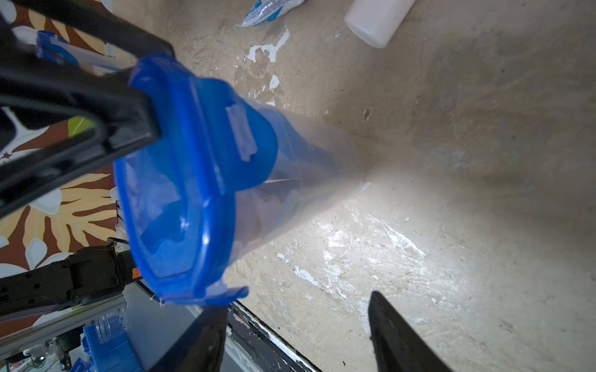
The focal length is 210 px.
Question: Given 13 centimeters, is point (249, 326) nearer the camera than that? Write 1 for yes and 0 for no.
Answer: 0

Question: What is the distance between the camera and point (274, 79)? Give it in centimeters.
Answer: ~22.8 centimeters

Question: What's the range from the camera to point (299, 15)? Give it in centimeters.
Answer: ~20.2 centimeters

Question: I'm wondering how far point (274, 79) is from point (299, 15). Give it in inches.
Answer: ~2.3 inches

